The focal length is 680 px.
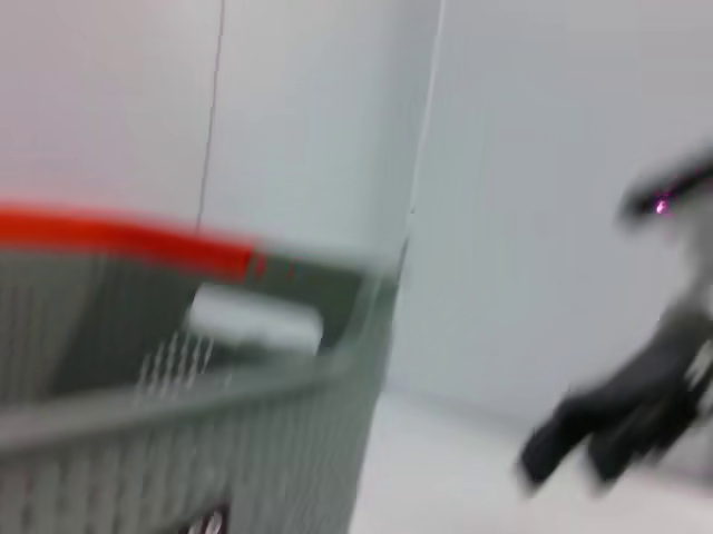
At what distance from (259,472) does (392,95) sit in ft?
2.080

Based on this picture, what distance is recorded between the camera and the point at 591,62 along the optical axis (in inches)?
32.04

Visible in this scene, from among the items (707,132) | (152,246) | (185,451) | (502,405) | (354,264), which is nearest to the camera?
(185,451)

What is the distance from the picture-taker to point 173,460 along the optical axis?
0.226 meters

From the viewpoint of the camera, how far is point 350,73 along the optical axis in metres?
0.737

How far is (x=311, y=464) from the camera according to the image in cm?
31.0

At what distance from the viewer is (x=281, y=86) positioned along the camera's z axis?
638 mm

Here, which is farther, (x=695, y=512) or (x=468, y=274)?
(x=468, y=274)

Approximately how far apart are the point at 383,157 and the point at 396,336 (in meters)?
0.249

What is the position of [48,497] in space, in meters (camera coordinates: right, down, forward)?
(-0.083, 0.063, 0.189)

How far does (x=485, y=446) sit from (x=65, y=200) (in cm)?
51.7

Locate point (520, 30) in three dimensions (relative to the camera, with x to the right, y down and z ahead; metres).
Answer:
(0.212, -0.300, 0.848)

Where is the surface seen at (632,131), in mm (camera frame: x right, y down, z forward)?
(329, -163, 797)

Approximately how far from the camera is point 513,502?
24.32 inches

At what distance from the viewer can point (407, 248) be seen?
919 millimetres

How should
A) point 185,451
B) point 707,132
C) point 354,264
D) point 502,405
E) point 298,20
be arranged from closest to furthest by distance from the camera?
point 185,451 → point 354,264 → point 298,20 → point 707,132 → point 502,405

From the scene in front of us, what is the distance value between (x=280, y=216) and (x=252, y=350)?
249 millimetres

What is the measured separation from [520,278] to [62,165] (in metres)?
0.574

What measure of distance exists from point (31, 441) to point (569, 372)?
0.745 metres

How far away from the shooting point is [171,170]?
1.768 ft

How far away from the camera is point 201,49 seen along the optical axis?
0.546 meters

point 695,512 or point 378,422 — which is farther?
point 378,422

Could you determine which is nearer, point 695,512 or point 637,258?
point 695,512
